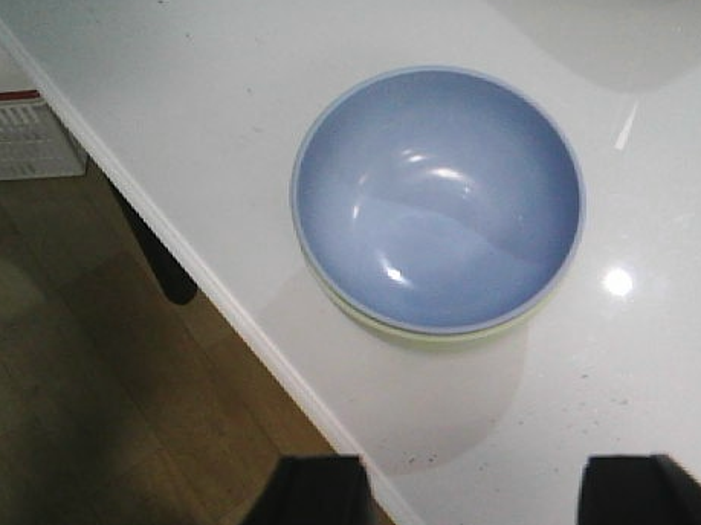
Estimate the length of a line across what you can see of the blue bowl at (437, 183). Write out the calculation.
Physical span ≈ 13.2 cm
Edge pixels: (321, 114), (548, 287)
Span in the image = sqrt((548 - 321)^2 + (287 - 114)^2) = 285 px
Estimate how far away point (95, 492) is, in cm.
111.1
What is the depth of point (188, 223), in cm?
41.2
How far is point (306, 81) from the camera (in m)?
0.47
